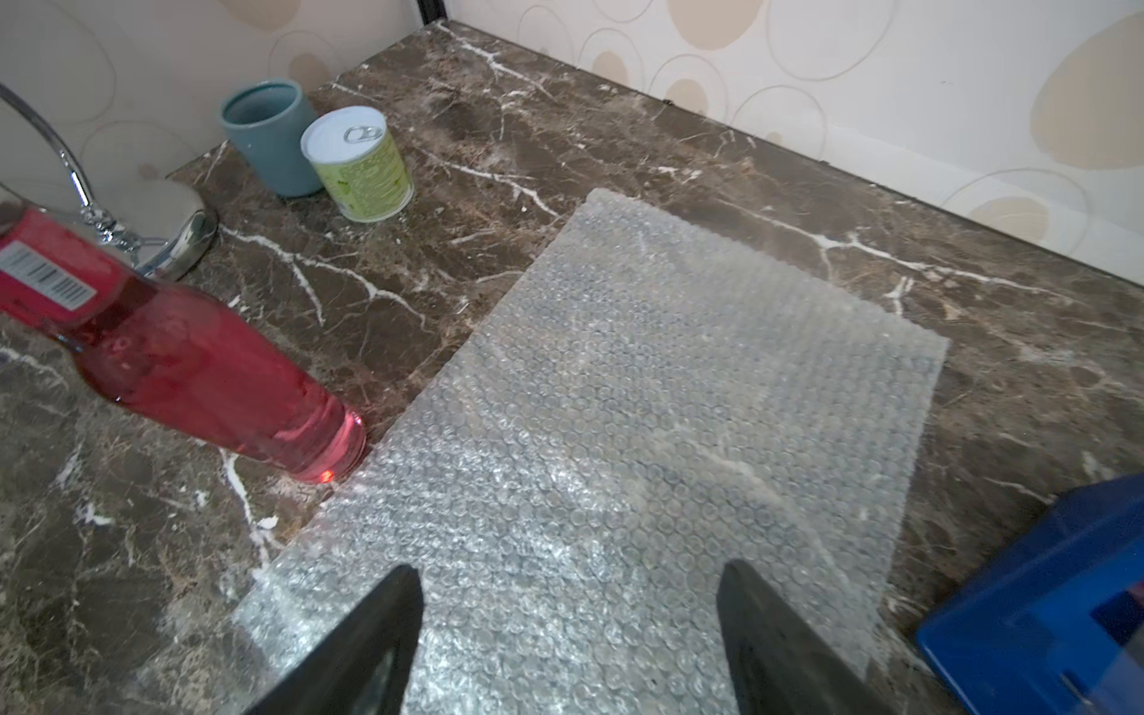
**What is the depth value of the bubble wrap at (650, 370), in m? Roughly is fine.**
Its depth is about 0.30 meters.

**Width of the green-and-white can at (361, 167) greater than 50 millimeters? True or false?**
True.

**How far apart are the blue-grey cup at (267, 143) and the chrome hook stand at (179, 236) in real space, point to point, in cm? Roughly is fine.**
11 centimeters or so.

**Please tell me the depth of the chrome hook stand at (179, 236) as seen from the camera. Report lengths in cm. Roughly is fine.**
Estimated at 36 centimeters.

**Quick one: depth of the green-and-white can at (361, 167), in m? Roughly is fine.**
0.34 meters or so.

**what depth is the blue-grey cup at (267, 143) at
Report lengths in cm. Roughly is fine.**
Around 35 centimeters.

